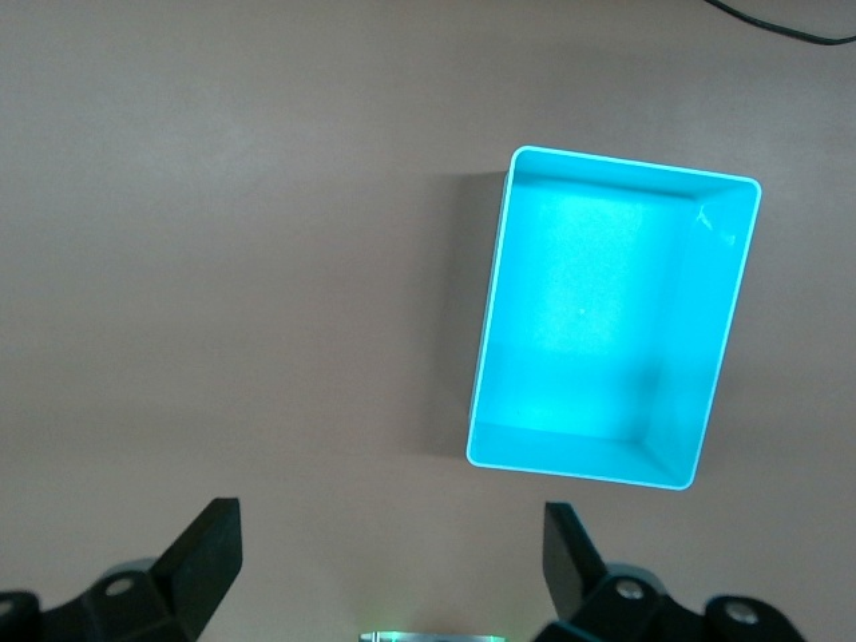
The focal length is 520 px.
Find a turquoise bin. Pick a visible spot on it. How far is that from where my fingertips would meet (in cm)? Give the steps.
Where the fingertips would meet: at (397, 511), depth ~ 16.4 cm
Turquoise bin: at (619, 260), depth ~ 60.5 cm
Ahead = object depth - fingertip depth = 60.5 - 16.4 = 44.1 cm
Right of the fingertips ~ 23.2 cm
Down from the fingertips ~ -13.4 cm
Straight-line distance = sqrt(ahead**2 + right**2 + down**2) = sqrt(44.1**2 + 23.2**2 + (-13.4)**2) = 51.6 cm
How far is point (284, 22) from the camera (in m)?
0.556
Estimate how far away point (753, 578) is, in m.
0.673
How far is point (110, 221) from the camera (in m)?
0.592
